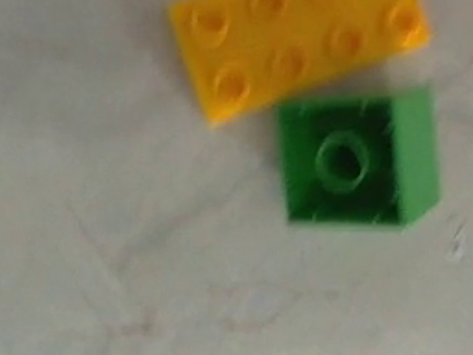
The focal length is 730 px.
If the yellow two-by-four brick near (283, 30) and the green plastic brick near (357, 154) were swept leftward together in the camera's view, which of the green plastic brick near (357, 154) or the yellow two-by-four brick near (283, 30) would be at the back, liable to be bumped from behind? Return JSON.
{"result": "the green plastic brick"}
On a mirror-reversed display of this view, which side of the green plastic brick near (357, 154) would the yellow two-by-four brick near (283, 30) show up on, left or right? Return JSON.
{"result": "right"}
